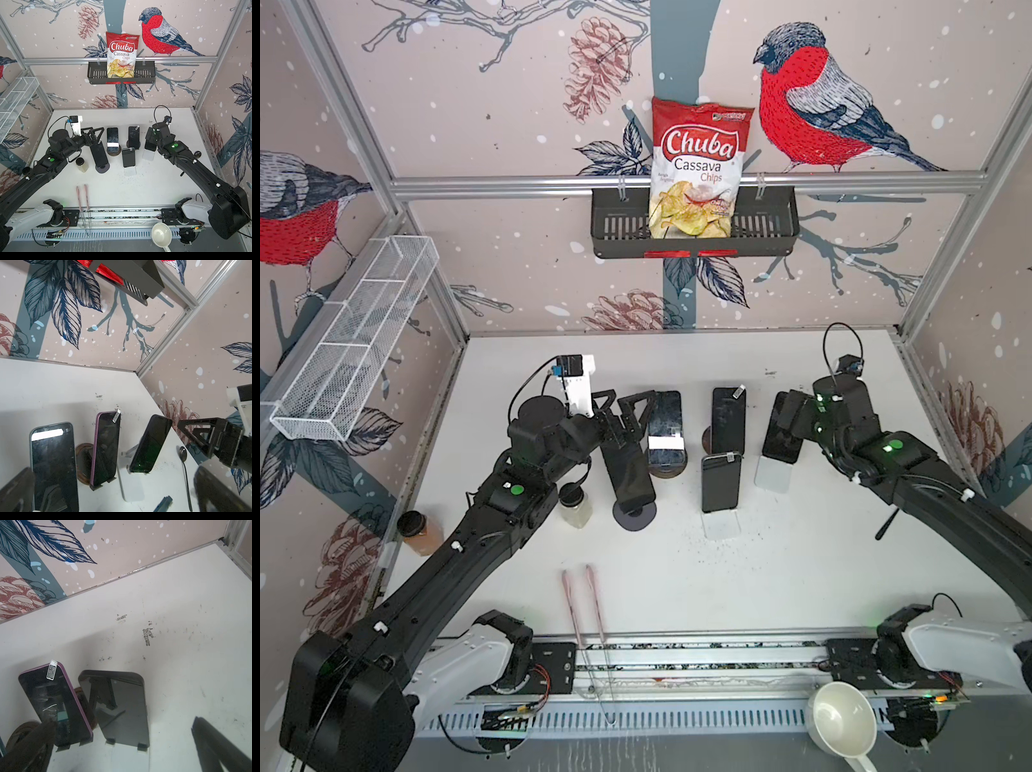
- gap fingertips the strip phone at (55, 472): 20 cm
